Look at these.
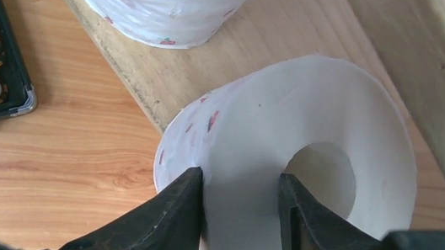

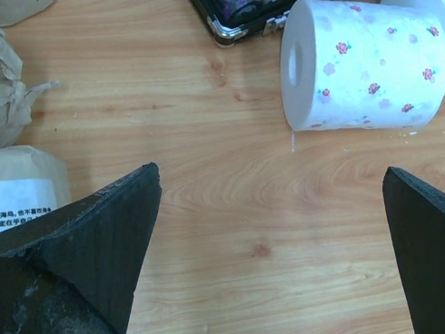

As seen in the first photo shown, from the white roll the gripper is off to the left.
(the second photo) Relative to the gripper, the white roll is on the right.
